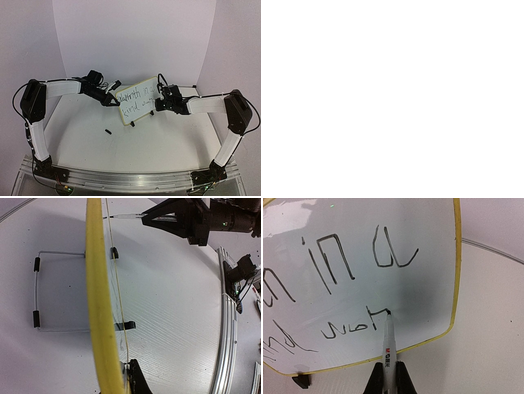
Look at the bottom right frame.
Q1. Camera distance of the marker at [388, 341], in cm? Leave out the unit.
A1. 10

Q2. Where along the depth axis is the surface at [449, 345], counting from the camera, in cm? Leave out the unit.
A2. 20

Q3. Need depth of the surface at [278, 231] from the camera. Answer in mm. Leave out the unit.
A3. 70

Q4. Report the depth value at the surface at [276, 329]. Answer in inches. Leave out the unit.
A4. 5

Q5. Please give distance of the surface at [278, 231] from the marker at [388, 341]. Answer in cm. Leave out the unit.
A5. 12

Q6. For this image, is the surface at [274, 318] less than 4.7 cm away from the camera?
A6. No

